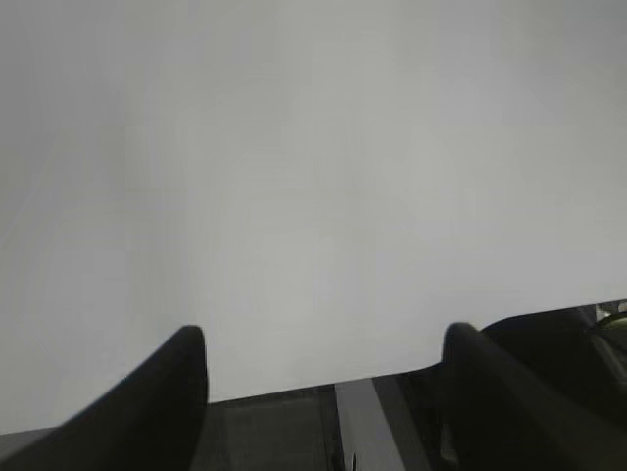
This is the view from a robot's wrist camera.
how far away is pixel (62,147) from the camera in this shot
Maybe 30.0cm.
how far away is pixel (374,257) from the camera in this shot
Maybe 30.9cm.
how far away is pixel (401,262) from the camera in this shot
Maybe 30.9cm.
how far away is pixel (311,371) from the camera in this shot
Maybe 32.0cm.
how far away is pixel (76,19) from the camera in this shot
Maybe 28.8cm.
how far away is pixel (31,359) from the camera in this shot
Maybe 32.5cm.
